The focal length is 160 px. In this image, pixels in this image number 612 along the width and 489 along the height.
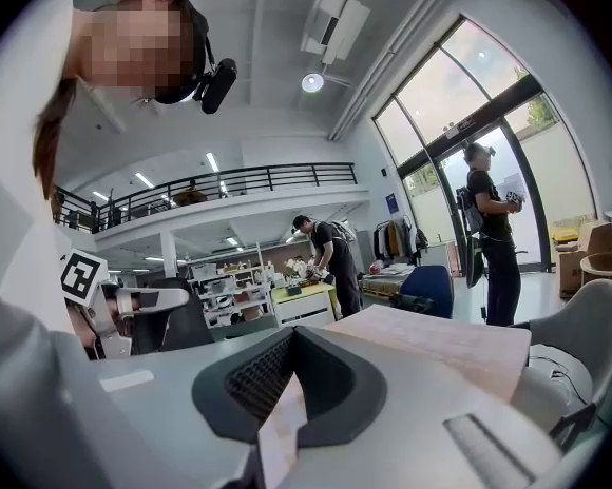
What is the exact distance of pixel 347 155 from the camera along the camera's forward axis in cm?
473.6

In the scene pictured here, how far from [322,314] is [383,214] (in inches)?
148.68

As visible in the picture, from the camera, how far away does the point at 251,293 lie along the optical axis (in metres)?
3.42

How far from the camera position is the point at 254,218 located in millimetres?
3993

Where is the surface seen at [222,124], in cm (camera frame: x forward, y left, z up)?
(371.0, 240.4, 355.1)

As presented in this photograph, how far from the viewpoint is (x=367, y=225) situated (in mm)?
4641

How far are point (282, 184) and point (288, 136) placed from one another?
182.3 centimetres

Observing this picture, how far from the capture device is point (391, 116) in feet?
10.37

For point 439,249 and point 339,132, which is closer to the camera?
point 439,249

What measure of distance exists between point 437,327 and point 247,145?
209.13 inches

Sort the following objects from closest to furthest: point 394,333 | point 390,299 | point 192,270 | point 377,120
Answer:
point 394,333 < point 390,299 < point 192,270 < point 377,120

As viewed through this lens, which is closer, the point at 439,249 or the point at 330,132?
the point at 439,249

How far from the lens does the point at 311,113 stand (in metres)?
4.48

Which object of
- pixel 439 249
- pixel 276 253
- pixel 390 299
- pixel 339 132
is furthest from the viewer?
pixel 276 253

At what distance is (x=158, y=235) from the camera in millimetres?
2988

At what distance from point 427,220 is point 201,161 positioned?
742.9cm

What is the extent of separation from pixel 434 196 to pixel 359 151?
8.171ft

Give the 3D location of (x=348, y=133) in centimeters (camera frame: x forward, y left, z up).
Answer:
(443.8, -137.9, 352.7)

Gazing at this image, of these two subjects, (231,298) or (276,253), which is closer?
(231,298)

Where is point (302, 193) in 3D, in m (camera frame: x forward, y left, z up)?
(3.766, 0.084, 1.240)

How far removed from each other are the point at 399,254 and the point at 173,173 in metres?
8.11

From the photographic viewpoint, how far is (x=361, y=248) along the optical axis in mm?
4578

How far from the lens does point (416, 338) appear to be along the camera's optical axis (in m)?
0.42
